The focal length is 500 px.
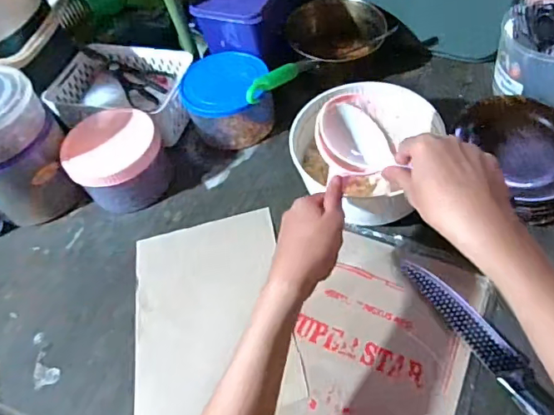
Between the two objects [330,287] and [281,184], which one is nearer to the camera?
[330,287]

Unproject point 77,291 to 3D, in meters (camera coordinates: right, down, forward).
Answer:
(-0.254, 0.103, 0.722)

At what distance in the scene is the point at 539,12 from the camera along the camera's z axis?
2.215 ft

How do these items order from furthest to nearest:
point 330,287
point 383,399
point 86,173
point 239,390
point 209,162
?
point 209,162, point 86,173, point 330,287, point 383,399, point 239,390

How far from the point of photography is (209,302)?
2.263ft

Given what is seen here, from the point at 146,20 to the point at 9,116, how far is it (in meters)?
0.514

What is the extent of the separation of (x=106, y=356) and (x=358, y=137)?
40.2cm

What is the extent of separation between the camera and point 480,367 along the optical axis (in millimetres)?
565

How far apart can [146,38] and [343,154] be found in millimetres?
748

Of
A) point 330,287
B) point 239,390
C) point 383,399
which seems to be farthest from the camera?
point 330,287

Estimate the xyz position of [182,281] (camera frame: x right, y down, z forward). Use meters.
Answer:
(-0.118, 0.092, 0.702)

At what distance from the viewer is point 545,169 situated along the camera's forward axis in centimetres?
63.4

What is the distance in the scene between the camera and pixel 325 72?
2.967ft

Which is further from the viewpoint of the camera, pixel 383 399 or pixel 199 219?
pixel 199 219

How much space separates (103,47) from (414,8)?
1.807 ft

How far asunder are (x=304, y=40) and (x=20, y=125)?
449mm

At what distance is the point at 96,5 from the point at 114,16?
0.040 meters

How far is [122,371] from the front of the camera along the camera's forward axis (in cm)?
65.4

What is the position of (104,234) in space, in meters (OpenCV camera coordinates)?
(-0.240, 0.033, 0.770)

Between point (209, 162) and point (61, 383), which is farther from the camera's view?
point (209, 162)

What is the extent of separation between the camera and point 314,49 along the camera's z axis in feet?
2.860

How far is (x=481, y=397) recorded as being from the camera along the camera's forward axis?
55.2cm

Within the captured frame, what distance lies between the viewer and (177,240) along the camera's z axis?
28.57 inches
